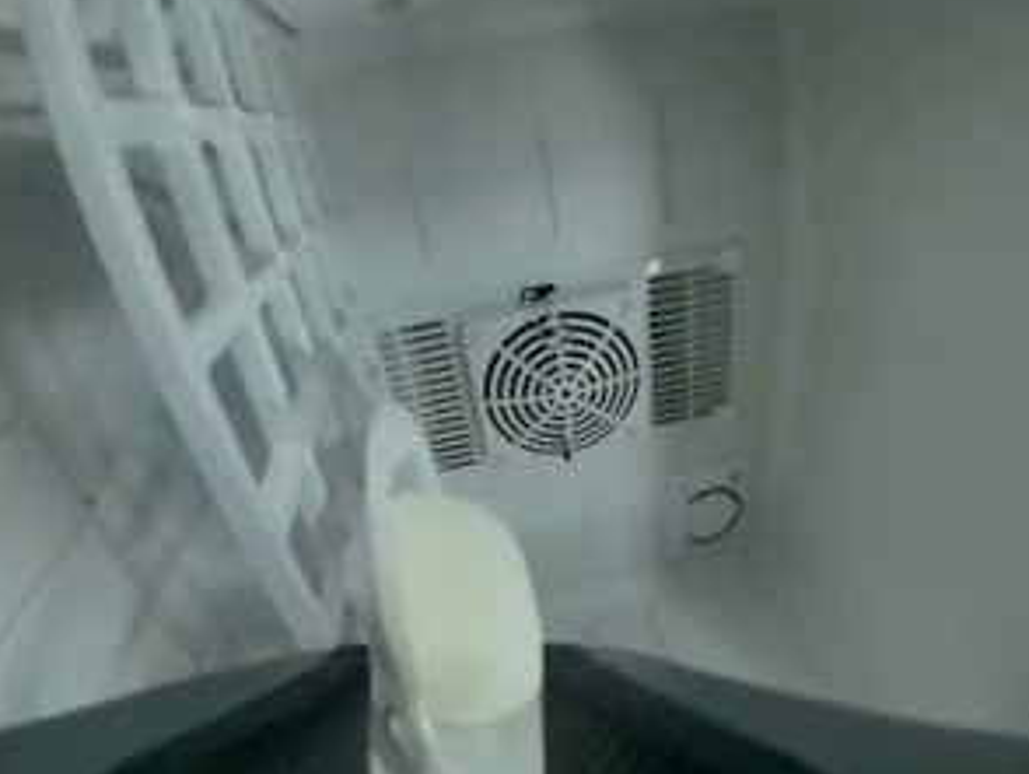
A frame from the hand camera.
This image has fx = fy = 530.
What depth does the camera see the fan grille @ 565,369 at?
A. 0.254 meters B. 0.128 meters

A

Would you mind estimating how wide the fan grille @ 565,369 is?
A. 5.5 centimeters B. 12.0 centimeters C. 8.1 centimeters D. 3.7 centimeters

C

